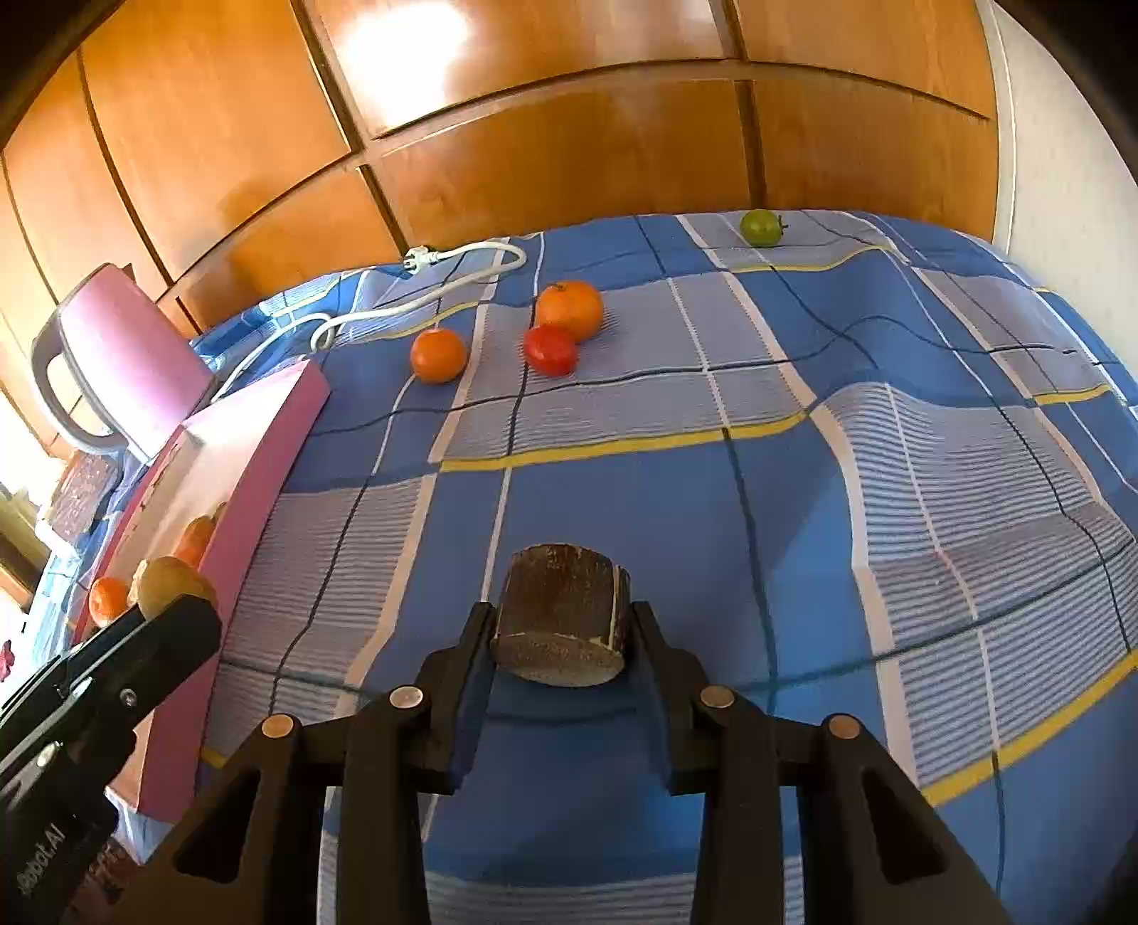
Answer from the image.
Operator: Check whether the width of the red tomato is under 14 mm.
1: No
2: Yes
Robot: 1
Operator: Estimate how far the green fruit located at (762, 226) lies from the red tomato located at (550, 349) in the physical scene.
1: 212 mm
2: 129 mm
Robot: 1
Operator: please estimate depth for the green fruit
1: 29 mm
2: 262 mm
3: 60 mm
4: 126 mm
Robot: 2
Operator: Give me the depth of the red tomato.
1: 894 mm
2: 438 mm
3: 214 mm
4: 1825 mm
Robot: 3
